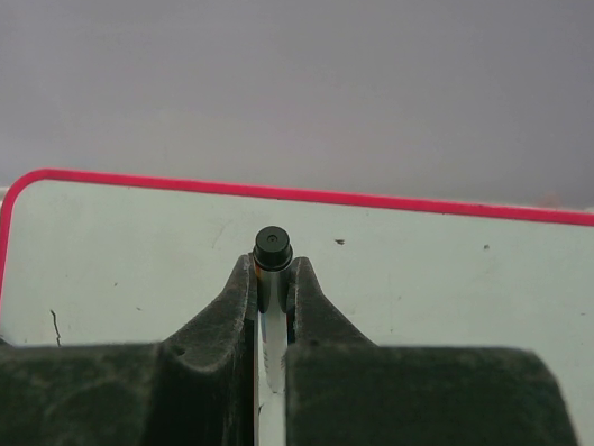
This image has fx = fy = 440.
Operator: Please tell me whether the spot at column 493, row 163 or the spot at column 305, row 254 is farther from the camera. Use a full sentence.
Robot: Of the spot at column 493, row 163 and the spot at column 305, row 254, the camera is farther from the spot at column 493, row 163.
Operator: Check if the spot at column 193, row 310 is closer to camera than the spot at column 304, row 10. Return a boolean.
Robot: True
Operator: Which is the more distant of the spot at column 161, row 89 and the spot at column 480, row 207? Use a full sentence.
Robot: Of the spot at column 161, row 89 and the spot at column 480, row 207, the more remote from the camera is the spot at column 161, row 89.
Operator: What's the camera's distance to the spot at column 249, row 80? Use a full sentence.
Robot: The spot at column 249, row 80 is at a depth of 22.0 inches.
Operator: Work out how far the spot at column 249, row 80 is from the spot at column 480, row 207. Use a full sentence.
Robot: The estimated distance from the spot at column 480, row 207 to the spot at column 249, row 80 is 16.4 inches.
